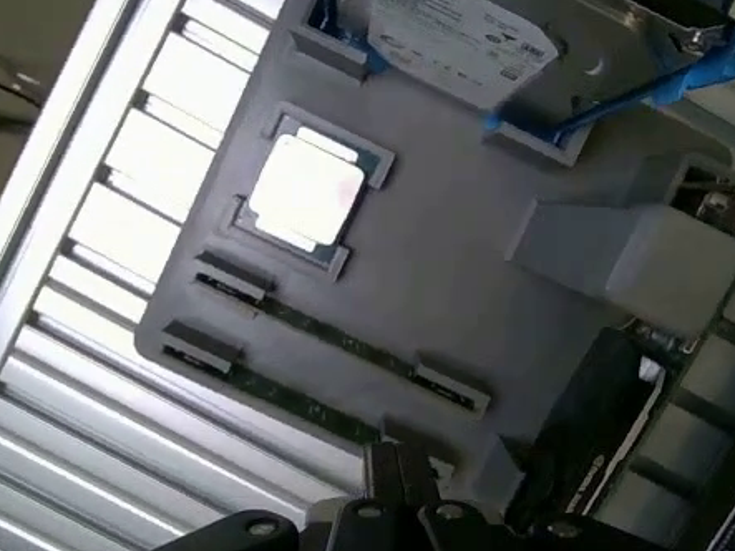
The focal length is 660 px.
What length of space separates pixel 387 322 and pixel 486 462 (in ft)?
0.269

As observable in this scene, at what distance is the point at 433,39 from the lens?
0.736 ft

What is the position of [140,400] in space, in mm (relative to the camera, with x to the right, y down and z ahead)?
(-113, 62, 320)

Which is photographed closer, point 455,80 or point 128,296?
point 455,80

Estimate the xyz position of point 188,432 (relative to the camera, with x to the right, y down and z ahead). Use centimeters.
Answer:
(-8.9, 7.8, 32.2)

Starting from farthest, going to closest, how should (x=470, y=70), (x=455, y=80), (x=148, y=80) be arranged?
(x=148, y=80), (x=455, y=80), (x=470, y=70)

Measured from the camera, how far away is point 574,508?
0.246 m

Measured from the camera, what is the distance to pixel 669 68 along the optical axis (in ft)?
0.550

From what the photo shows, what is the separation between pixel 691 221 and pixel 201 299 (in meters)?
0.213

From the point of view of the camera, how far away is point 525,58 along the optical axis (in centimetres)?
20.3

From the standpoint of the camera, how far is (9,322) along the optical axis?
0.313 metres

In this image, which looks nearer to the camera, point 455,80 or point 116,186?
point 455,80

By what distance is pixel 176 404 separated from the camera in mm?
321

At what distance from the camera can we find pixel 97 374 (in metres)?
0.318

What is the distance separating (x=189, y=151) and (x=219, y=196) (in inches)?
1.06

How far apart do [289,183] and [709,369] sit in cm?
22.3

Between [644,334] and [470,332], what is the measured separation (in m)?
0.080

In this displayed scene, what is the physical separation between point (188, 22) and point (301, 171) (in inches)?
3.61

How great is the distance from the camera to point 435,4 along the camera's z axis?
0.638 ft

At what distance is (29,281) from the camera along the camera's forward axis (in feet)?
1.019

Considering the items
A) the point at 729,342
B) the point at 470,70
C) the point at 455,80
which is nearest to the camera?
the point at 470,70

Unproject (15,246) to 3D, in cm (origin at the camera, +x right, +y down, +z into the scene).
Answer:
(-17.3, -1.4, 31.3)
